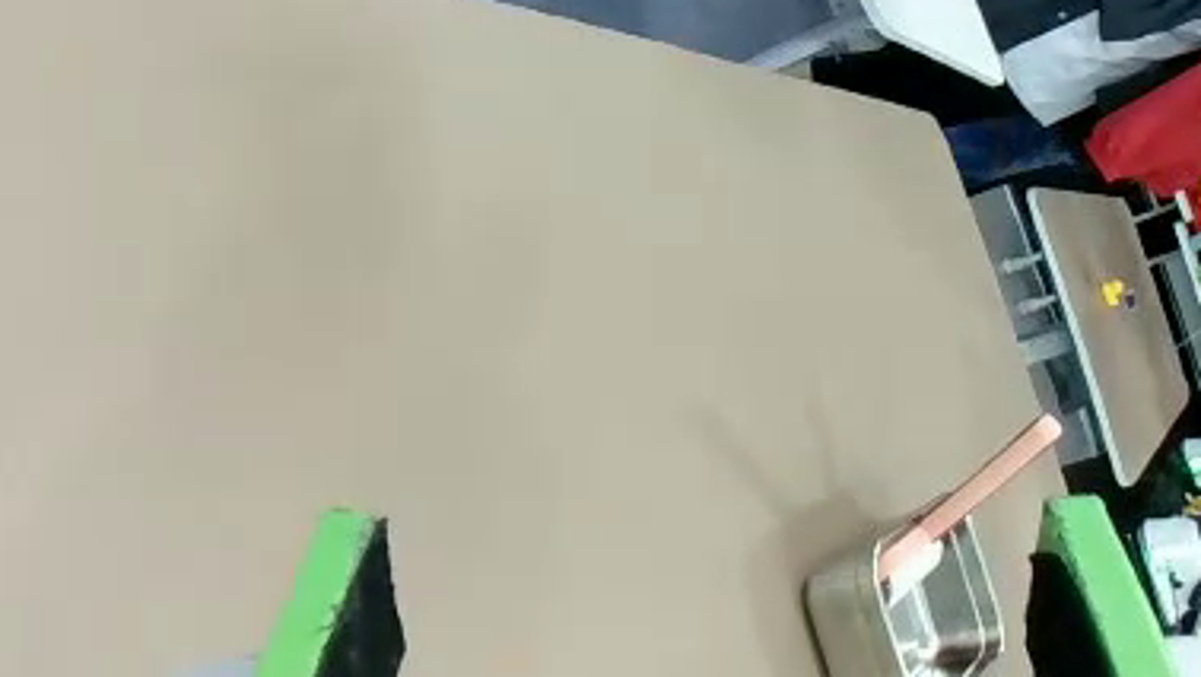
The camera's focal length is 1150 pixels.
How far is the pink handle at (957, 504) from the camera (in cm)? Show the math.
Actual span: about 14.0 cm
Edges: (878, 571), (1056, 422)
Span in pixels = sqrt((1056 - 878)^2 + (571 - 422)^2) = 232 px
Depth = focal length * actual span / span in pixels = 1150 * 14.0 / 232 = 69.4 cm
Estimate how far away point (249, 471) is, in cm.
38.1
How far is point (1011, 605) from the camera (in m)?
0.951
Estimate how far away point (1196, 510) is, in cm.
201.2
